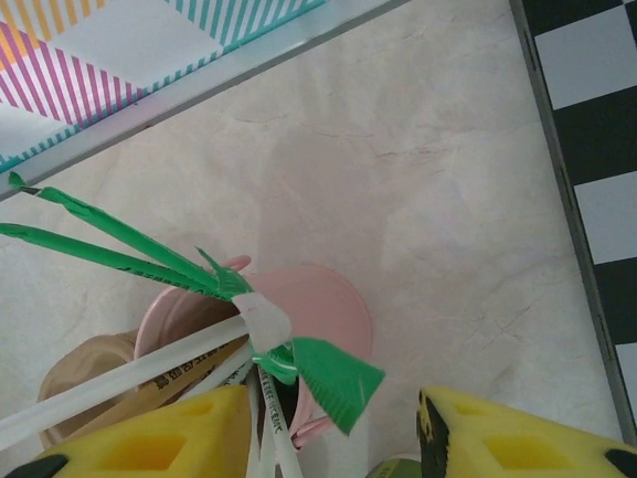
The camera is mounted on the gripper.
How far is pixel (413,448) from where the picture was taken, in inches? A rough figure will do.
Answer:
11 in
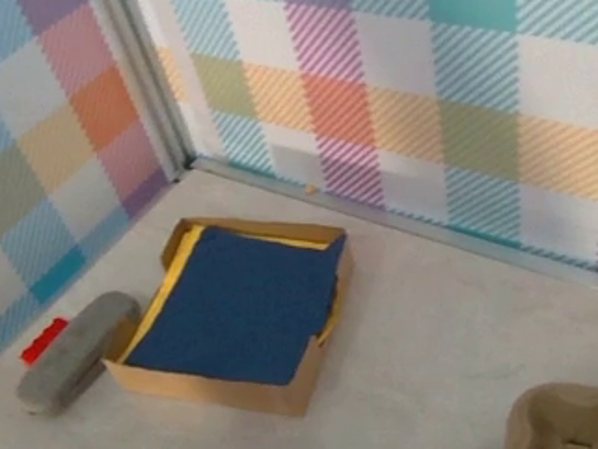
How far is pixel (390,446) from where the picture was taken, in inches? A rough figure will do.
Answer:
26 in
